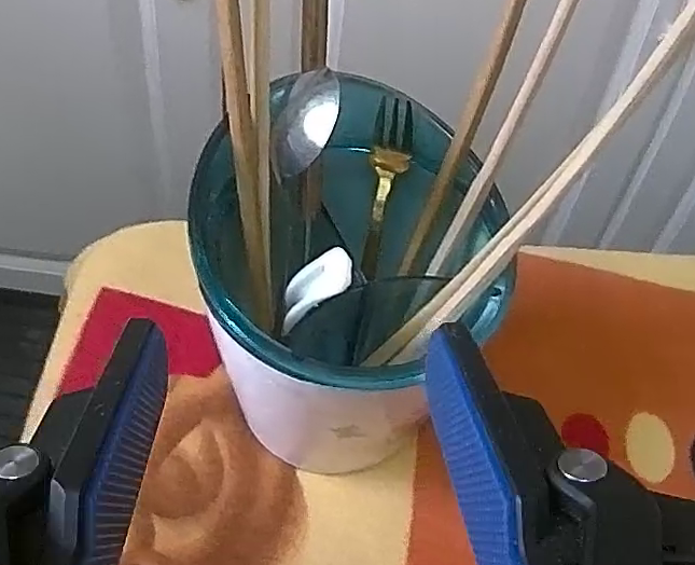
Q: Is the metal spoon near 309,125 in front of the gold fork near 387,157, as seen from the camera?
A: Yes
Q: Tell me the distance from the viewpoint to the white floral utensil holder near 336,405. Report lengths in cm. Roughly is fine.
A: 23 cm
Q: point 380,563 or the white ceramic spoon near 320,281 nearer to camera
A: The white ceramic spoon near 320,281
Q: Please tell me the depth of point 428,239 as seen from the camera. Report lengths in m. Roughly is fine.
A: 0.28 m
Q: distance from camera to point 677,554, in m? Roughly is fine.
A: 0.07 m
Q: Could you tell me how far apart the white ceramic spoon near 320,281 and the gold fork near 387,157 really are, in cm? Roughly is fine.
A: 9 cm
